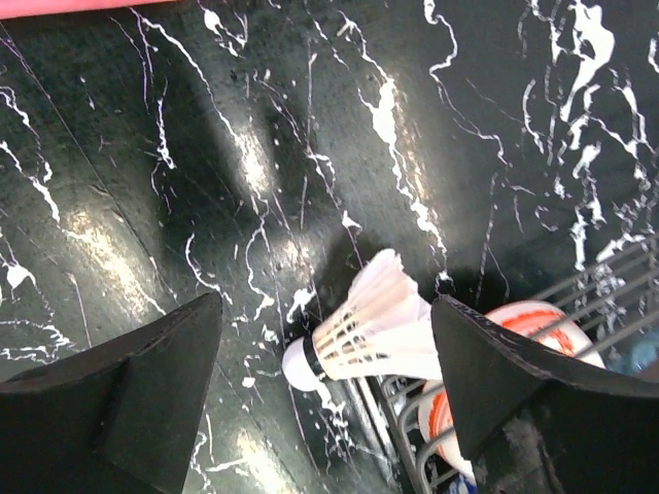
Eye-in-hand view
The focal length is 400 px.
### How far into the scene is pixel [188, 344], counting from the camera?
roughly 11cm

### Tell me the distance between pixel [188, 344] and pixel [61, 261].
roughly 9cm

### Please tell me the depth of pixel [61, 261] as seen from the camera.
roughly 17cm

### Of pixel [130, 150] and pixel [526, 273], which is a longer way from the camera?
pixel [526, 273]

